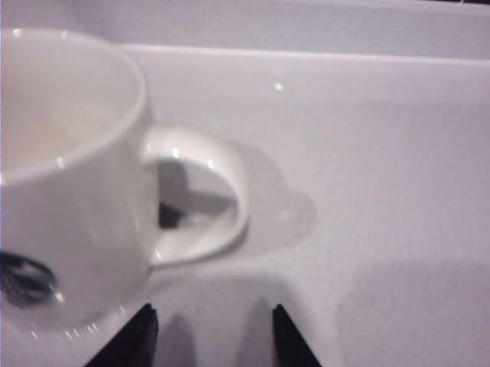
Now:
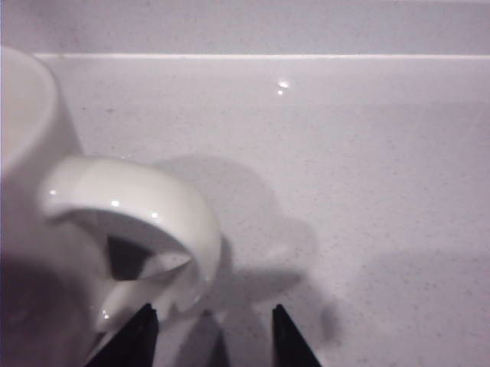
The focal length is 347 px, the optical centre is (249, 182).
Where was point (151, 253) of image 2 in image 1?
[182, 214]
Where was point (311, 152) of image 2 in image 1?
[311, 138]
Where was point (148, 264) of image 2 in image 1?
[182, 221]
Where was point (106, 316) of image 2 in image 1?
[157, 254]
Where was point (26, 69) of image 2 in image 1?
[112, 59]
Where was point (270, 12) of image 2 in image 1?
[278, 14]
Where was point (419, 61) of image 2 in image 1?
[408, 63]
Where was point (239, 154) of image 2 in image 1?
[250, 137]
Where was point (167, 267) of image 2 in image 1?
[197, 223]
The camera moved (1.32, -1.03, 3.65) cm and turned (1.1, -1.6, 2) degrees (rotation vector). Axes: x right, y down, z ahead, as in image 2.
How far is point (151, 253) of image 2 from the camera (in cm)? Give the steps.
Match in image 1: (182, 214)
Lens distortion: small
Without the rotation = (182, 214) rotated by (-1.1, 1.6, -2) degrees = (193, 223)
Disparity in x = 193 − 151 = 42 px
Pixels from centre = 193 − 249 = -56 px
Depth = (focal length × move right − pixels from centre × move ahead) / disparity = (347 × 1.32 − (-56) × 3.65) / 42 = (458.04 − (-204.4)) / 42 = 662.44 / 42 = 15.8 cm
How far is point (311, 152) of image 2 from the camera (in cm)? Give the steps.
Match in image 1: (311, 138)
Lens distortion: small
Without the rotation = (311, 138) rotated by (-1.1, 1.6, -2) degrees = (319, 142)
Disparity in y = 142 − 152 = -10 px
Pixels from centre = 142 − 182 = -40 px
Depth = (focal length × move down − pixels from centre × move ahead) / disparity = (347 × (-1.03) − (-40) × 3.65) / (-10) = (-357.41 − (-146)) / (-10) = -211.41 / (-10) = 21.1 cm
